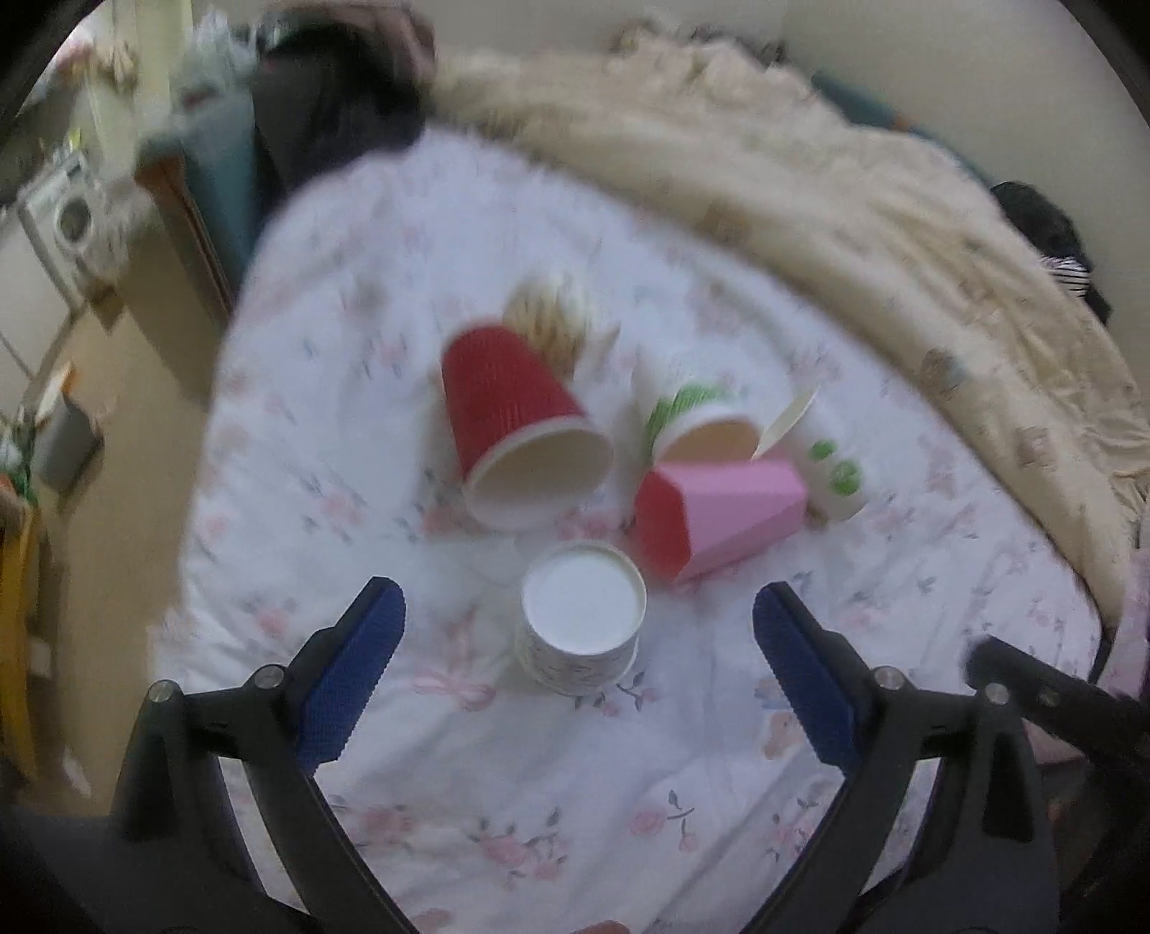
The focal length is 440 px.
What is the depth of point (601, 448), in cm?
24.1
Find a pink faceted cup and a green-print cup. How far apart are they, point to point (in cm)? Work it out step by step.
Pink faceted cup: pixel (719, 507), depth ≈ 22.5 cm
Green-print cup: pixel (701, 424), depth ≈ 24.5 cm
Difference across the image ≈ 4.5 cm
Depth difference = 24.5 - 22.5 = 2.0 cm
Total distance = √(difference across the image² + depth difference²) = √(4.5² + 2.0²) = 4.9 cm
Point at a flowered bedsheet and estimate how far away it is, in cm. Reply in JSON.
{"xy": [576, 805], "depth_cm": 18.2}
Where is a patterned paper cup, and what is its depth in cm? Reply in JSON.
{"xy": [581, 623], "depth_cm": 17.7}
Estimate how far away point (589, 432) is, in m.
0.224
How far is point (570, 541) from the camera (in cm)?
27.0
